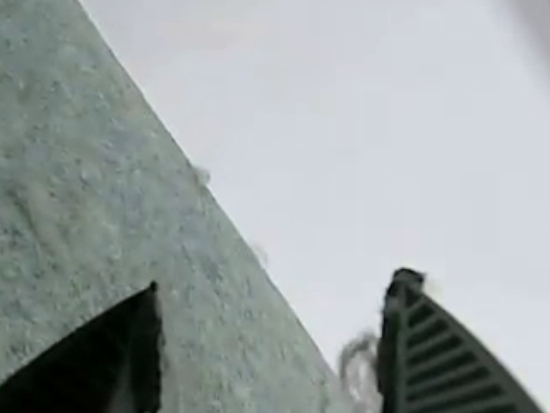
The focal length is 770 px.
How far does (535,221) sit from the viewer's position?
456 mm

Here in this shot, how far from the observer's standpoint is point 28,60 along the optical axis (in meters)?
0.368

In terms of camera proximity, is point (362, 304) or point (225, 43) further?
point (362, 304)

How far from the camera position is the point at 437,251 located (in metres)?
0.471

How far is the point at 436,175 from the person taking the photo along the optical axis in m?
0.455

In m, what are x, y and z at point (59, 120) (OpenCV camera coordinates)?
(-0.105, -0.042, 0.367)

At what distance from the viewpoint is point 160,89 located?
463 millimetres

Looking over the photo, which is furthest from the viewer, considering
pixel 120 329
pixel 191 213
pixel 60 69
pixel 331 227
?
pixel 331 227

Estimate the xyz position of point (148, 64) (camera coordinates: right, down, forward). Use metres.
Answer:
(-0.076, -0.086, 0.459)

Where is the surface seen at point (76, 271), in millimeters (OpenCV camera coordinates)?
(-84, 28, 320)

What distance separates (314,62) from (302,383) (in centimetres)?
18.6

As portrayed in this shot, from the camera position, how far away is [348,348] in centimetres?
50.2

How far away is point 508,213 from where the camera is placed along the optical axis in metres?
0.457

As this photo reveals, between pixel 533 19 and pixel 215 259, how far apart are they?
0.212 metres

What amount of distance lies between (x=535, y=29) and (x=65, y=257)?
271 mm

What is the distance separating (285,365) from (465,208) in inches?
5.43

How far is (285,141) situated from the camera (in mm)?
463

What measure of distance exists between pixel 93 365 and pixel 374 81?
35.4cm

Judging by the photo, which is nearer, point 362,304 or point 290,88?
point 290,88

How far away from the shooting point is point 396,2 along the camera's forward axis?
427 mm

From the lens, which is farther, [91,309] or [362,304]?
[362,304]

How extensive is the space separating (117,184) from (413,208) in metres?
0.179

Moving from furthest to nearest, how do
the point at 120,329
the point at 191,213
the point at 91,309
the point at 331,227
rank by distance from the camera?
the point at 331,227 → the point at 191,213 → the point at 91,309 → the point at 120,329
